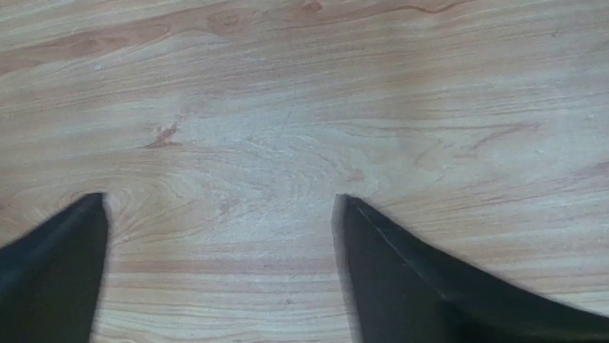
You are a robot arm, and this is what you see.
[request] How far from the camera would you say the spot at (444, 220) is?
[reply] Its depth is about 0.305 metres.
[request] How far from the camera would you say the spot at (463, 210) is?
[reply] Its depth is about 0.302 metres.
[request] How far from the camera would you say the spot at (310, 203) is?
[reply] Its depth is about 0.319 metres.
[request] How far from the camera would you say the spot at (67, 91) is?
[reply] Its depth is about 0.341 metres.
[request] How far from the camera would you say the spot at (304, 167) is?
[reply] Its depth is about 0.316 metres.
